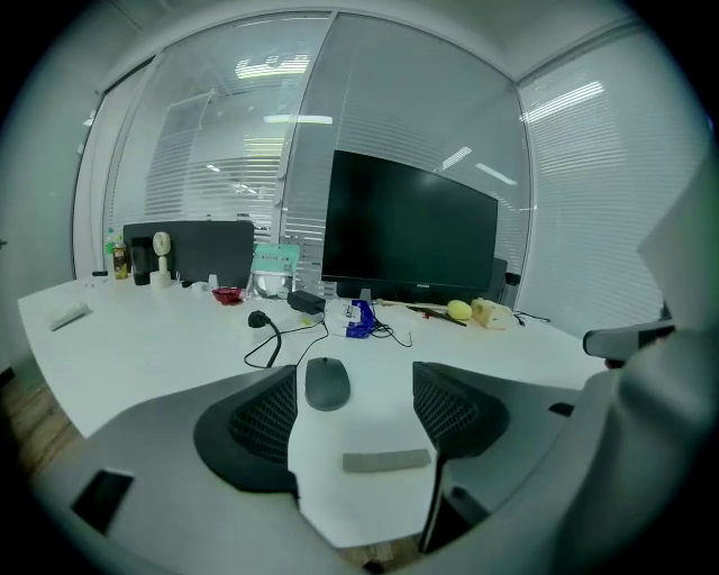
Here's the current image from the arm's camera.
Q: What's the depth to the spot at 402,246?
A: about 46.5 centimeters
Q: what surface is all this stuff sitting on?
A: A white desk
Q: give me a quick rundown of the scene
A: A white desk stands by glass partitions with blinds, with a large black monitor that looks switched off. A dark mouse sits near the front between the gripper's jaws, and cables, a black adapter, a small yellow object and a few bottles are spread along the back. Ceiling lights reflect in the glass.
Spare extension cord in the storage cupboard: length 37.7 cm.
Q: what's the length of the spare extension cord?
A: 37.7 cm
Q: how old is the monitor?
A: Can't tell the monitor's age from a photo.
